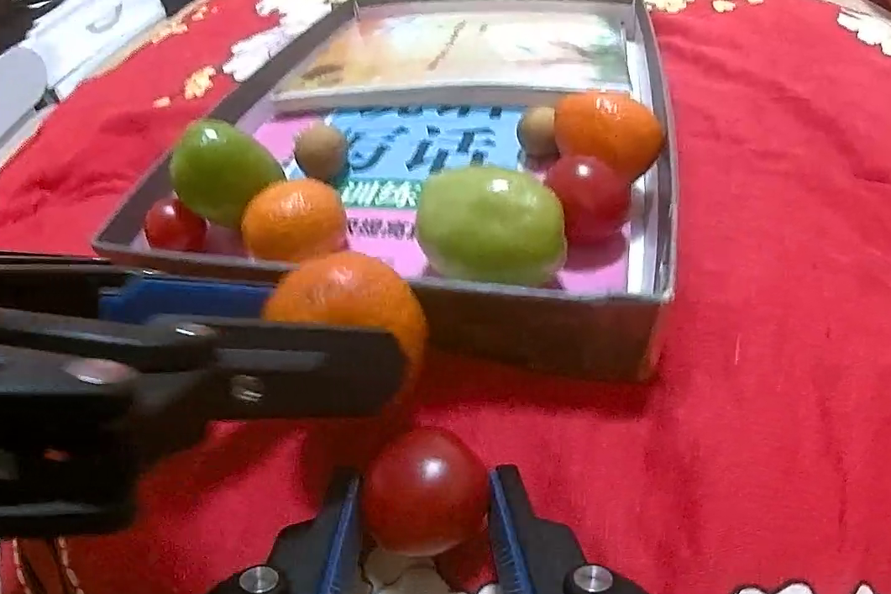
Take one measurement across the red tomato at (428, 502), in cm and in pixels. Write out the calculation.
Physical span: about 2.8 cm
Edges: (395, 439), (452, 547)
Apparent span = sqrt((452 - 395)^2 + (547 - 439)^2) = 122 px
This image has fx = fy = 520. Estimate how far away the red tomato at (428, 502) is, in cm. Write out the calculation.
Depth = focal length * physical span / apparent span = 520 * 2.8 / 122 = 11.9 cm
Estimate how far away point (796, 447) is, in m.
0.117
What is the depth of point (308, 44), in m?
0.310
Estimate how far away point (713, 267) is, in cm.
16.0
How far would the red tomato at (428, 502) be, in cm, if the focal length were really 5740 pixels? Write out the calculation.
Depth = focal length * physical span / apparent span = 5740 * 2.8 / 122 = 131.7 cm
